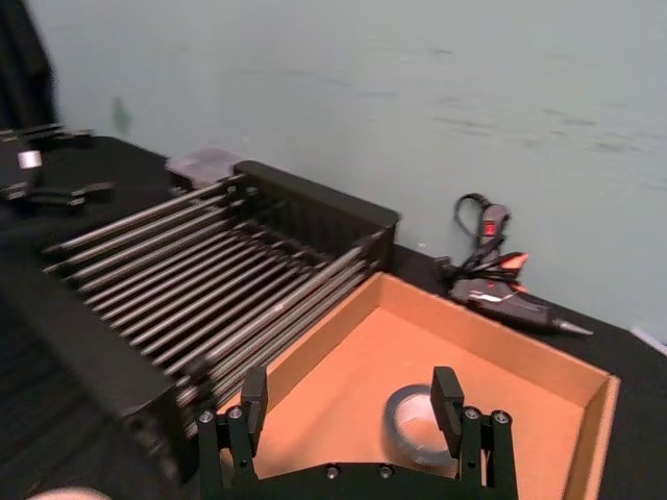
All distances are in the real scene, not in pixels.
### How far are pixel [647, 419] and pixel [418, 464] from each other? Answer in a sentence.
In the real scene, pixel [647, 419] and pixel [418, 464] are separated by 19.1 cm, point to point.

### Tell me the distance from the viewpoint to pixel [565, 304]. Answer in a sentence.
The camera is separated from pixel [565, 304] by 41.1 cm.

### Next, the distance between pixel [565, 304] and pixel [134, 297]. Answer in a sentence.
The estimated distance from pixel [134, 297] to pixel [565, 304] is 42.5 cm.

### Which is further off, pixel [123, 139] or pixel [430, 269]? Answer in a sentence.
As for pixel [123, 139] and pixel [430, 269], the farther away is pixel [123, 139].

### Guess how far pixel [647, 419] is from the lens. Answer in a sentence.
Measured from the camera, pixel [647, 419] is 30.7 cm away.

### Looking at this photo, what's the depth of pixel [134, 297]? Answer in a sentence.
The z-distance from the camera to pixel [134, 297] is 39.1 cm.

### Compare the depth of pixel [418, 464] and pixel [138, 78]; which is closer to the camera? Answer in a sentence.
Comparing pixel [418, 464] with pixel [138, 78], the nearer to the camera is pixel [418, 464].

